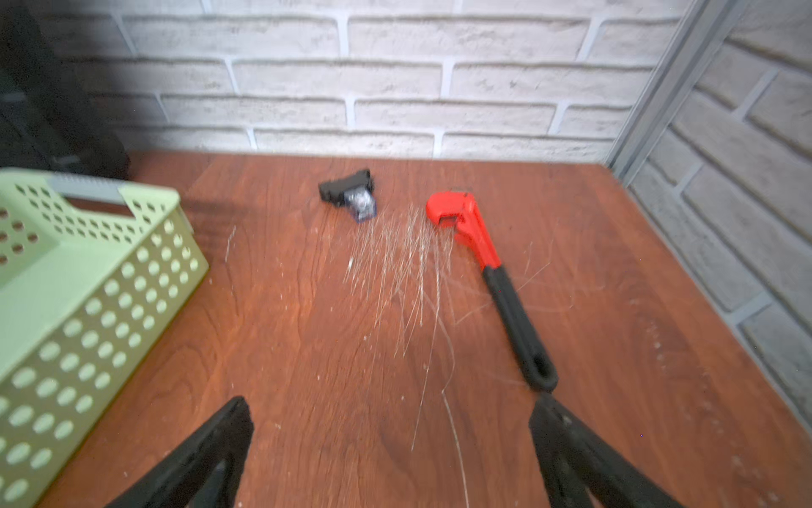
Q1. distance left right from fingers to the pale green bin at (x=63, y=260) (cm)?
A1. left: 35.0 centimetres

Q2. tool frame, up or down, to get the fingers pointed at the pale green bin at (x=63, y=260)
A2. down

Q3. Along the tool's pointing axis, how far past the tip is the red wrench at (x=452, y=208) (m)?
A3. 0.250 metres

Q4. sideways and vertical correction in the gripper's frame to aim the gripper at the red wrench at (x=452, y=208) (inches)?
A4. right: 2.9 inches; down: 0.9 inches

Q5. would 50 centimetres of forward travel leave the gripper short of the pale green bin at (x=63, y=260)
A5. no

